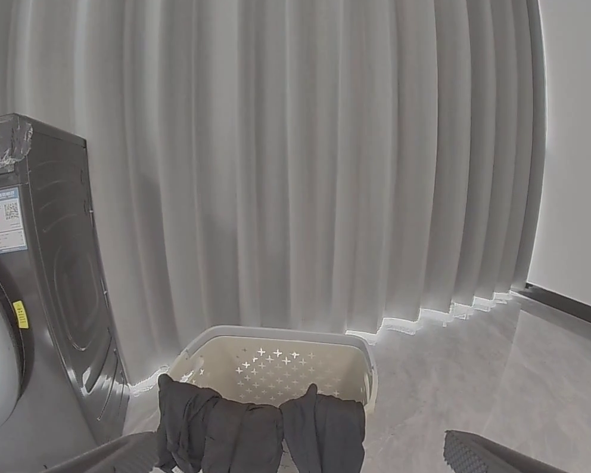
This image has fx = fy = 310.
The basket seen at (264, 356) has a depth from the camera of 692 mm.
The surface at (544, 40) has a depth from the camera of 1435 mm.
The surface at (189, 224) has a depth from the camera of 1008 mm.
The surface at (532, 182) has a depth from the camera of 1596 mm.
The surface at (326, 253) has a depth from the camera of 1177 mm.
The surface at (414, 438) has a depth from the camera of 720 mm.
